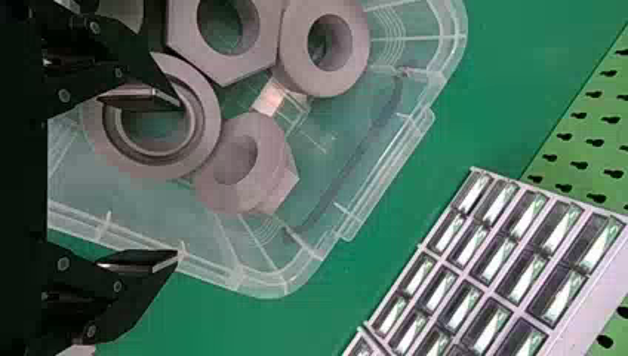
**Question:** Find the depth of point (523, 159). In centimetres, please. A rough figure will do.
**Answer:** approx. 62 cm

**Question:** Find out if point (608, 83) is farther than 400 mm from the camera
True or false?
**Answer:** true

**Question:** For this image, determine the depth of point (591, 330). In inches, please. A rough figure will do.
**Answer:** approx. 17 in

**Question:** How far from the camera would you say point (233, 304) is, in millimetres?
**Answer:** approx. 412 mm

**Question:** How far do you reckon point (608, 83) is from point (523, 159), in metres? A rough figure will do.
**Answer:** approx. 0.21 m

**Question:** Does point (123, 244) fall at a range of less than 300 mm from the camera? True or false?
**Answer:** true

